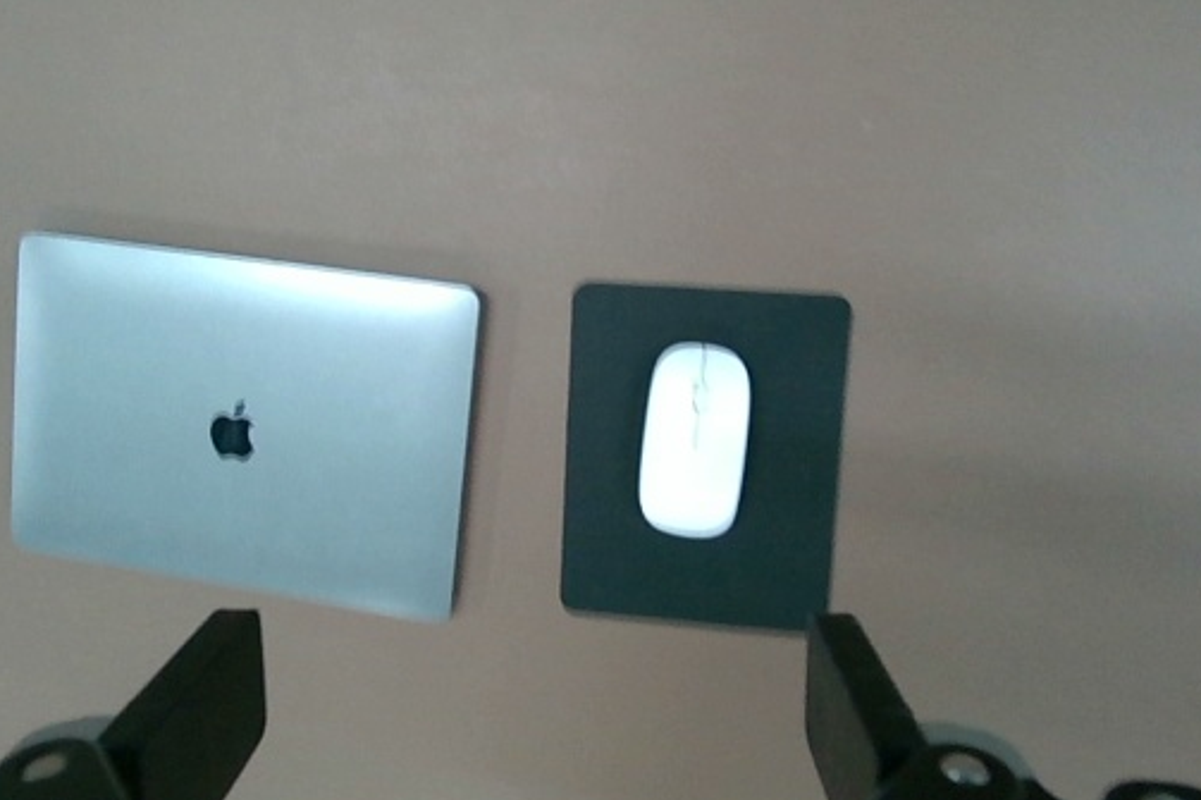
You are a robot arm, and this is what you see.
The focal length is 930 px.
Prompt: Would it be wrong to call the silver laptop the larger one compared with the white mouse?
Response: no

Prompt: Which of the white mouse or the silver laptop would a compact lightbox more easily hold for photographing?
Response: the white mouse

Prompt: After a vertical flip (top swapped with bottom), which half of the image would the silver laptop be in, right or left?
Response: left

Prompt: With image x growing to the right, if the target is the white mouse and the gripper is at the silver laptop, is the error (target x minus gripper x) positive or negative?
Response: positive

